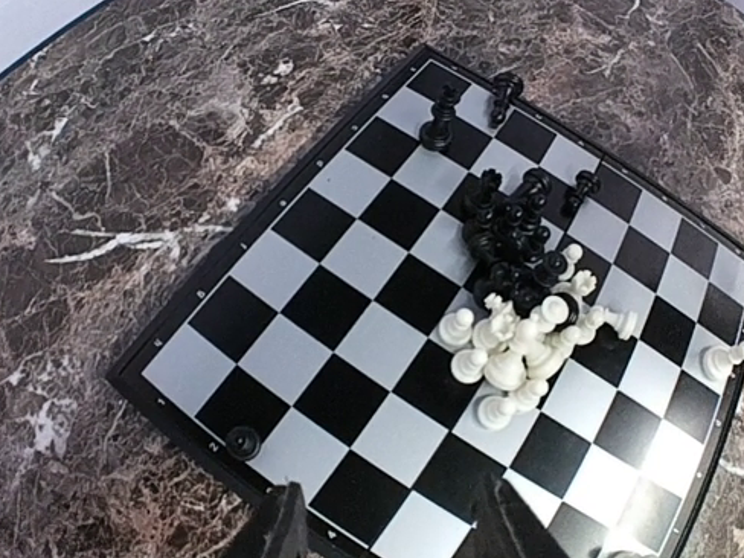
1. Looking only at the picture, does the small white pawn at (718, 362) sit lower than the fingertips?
No.
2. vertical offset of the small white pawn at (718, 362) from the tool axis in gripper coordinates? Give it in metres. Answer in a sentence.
Move 0.076 m down.
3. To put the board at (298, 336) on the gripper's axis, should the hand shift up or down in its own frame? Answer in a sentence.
Go down.
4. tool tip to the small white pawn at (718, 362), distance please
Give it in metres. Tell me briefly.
Something like 0.234 m.
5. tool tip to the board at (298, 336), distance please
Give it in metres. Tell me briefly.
Something like 0.149 m.
